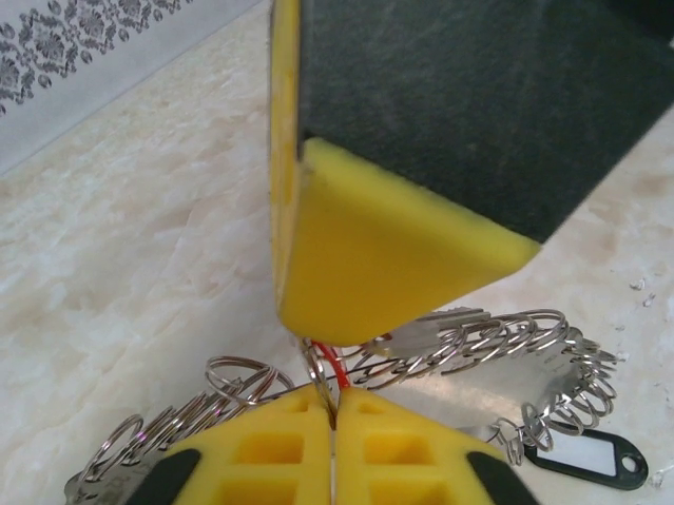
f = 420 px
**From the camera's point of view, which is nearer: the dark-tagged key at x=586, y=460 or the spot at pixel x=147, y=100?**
the dark-tagged key at x=586, y=460

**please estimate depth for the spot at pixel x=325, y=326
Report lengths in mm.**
72 mm

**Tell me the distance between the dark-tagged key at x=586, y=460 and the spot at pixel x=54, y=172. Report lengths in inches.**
19.5 in

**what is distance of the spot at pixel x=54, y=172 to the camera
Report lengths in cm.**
41.8 cm

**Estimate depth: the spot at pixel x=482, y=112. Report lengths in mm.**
51 mm

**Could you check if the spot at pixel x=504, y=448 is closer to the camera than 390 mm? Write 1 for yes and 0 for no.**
1

